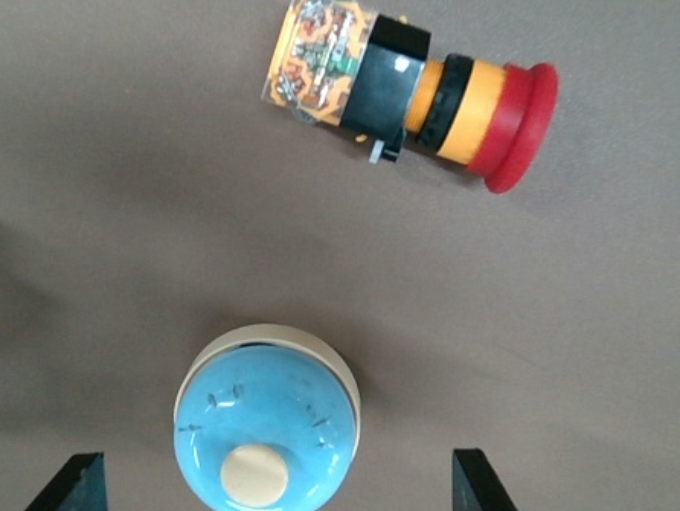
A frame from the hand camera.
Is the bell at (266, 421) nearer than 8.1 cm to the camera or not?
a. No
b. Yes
a.
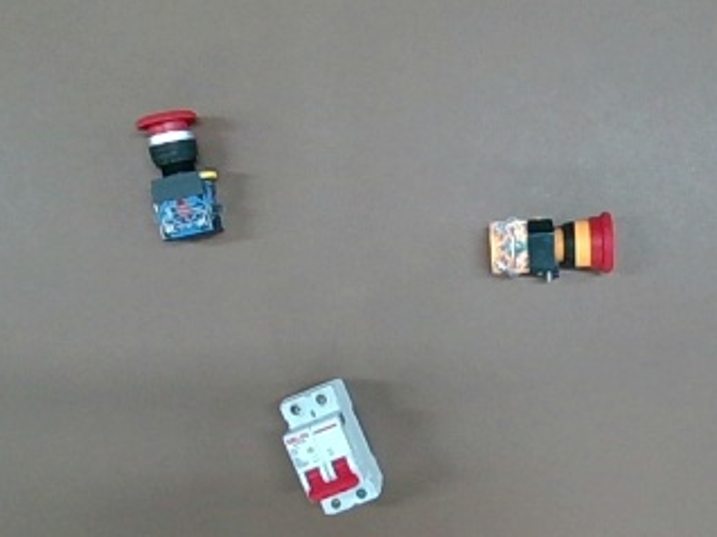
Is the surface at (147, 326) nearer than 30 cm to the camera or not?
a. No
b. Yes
a.
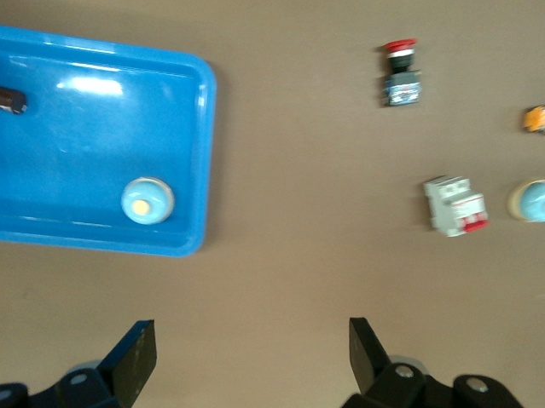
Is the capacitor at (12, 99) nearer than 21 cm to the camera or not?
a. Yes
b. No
b.
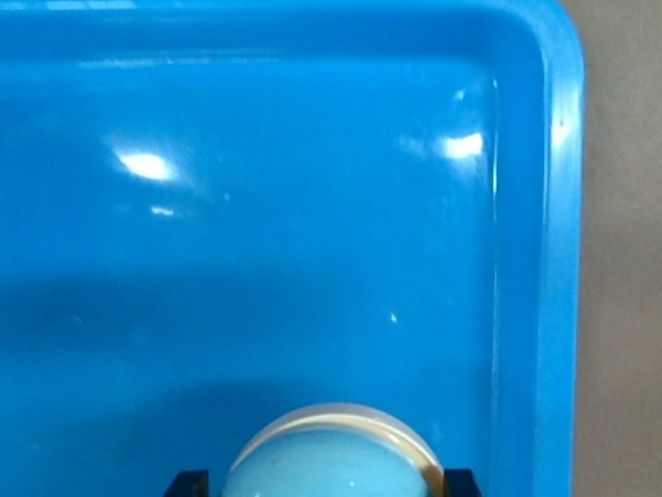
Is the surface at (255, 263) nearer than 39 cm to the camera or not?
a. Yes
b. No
a.
